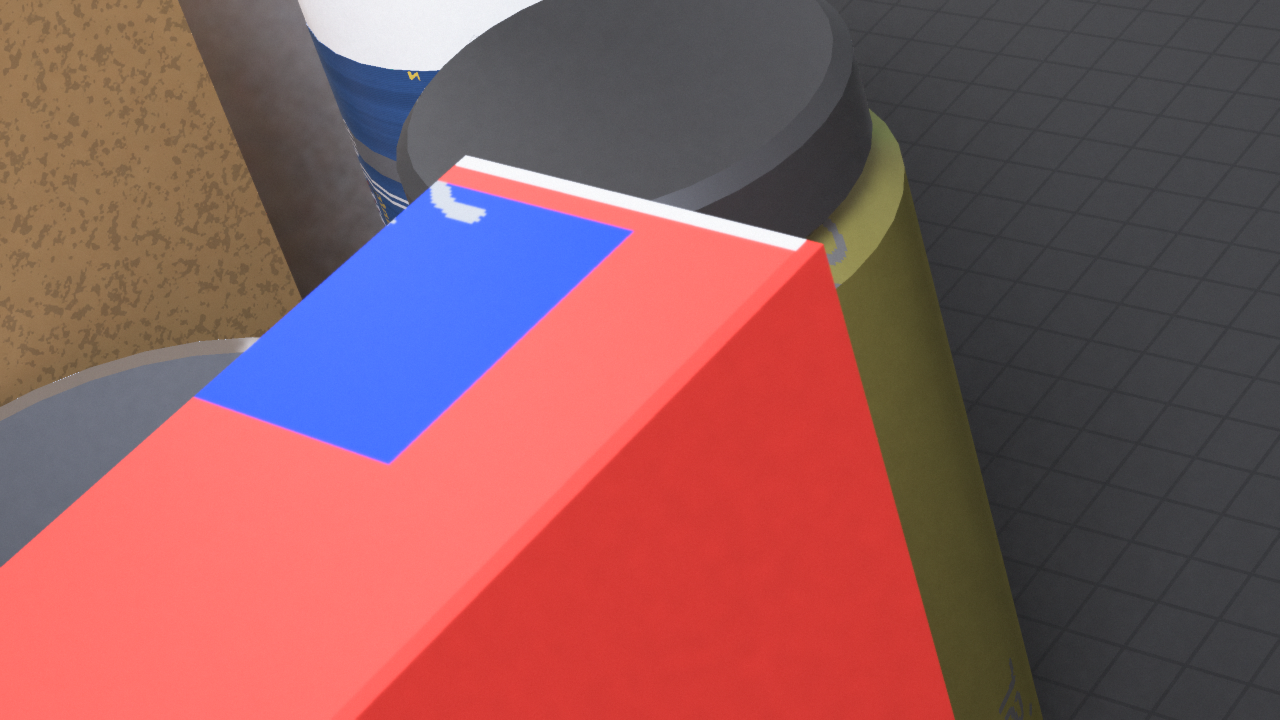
**Question:** Out of the surface at (x=1203, y=113) and the surface at (x=759, y=280), which is closer in?
1. the surface at (x=1203, y=113)
2. the surface at (x=759, y=280)
**Answer:** 2. the surface at (x=759, y=280)

**Question:** Out of the surface at (x=733, y=335) and the surface at (x=287, y=175), which is closer in?
1. the surface at (x=287, y=175)
2. the surface at (x=733, y=335)
**Answer:** 2. the surface at (x=733, y=335)

**Question:** Out of the surface at (x=770, y=338) and the surface at (x=250, y=55), which is closer in?
1. the surface at (x=770, y=338)
2. the surface at (x=250, y=55)
**Answer:** 1. the surface at (x=770, y=338)

**Question:** What is the distance between the camera and the surface at (x=1138, y=74)?
1. 21.6 inches
2. 9.9 inches
3. 47.2 inches
4. 103.0 inches
**Answer:** 1. 21.6 inches

